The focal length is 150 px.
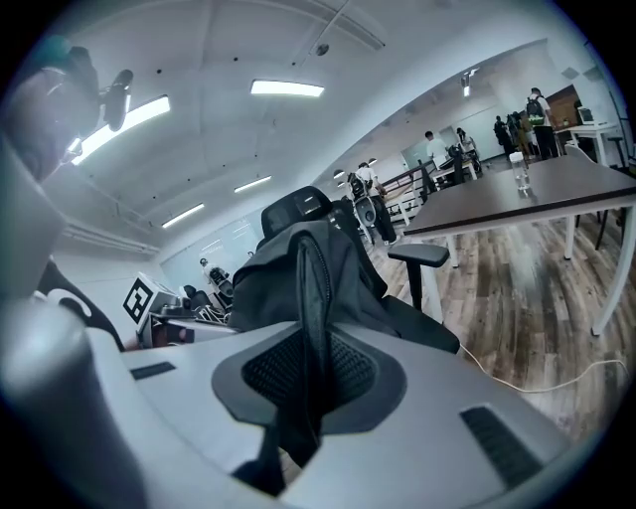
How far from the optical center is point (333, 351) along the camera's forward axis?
0.290 feet

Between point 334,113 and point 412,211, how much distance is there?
114.22 inches

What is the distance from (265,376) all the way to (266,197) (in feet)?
18.635

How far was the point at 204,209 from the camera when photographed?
13.194ft

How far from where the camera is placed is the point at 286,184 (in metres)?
5.324

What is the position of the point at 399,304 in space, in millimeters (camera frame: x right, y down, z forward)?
(391, 261, 640)

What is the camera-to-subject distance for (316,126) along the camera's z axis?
3313 millimetres

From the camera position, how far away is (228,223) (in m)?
4.482

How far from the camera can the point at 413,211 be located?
289.7 cm

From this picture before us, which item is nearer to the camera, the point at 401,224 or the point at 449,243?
the point at 449,243

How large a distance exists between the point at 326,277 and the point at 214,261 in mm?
5081

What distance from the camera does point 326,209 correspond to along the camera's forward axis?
2.357 ft

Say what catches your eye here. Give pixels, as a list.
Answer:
- dark tabletop [516, 204]

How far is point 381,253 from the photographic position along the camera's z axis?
2417 millimetres

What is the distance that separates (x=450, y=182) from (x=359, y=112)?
7.620 ft

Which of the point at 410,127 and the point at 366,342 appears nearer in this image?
the point at 366,342

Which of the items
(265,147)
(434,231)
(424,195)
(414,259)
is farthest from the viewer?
(265,147)

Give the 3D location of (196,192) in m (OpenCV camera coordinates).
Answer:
(-3.549, -1.679, 3.535)
